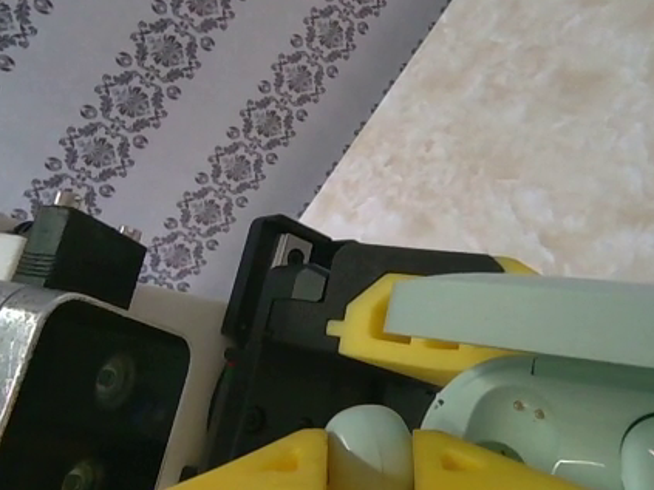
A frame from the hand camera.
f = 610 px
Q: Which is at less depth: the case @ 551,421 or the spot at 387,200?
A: case @ 551,421
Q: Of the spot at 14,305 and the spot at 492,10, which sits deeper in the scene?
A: spot at 492,10
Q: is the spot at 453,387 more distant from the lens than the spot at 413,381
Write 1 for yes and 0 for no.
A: 0
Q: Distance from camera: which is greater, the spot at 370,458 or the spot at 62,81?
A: spot at 62,81
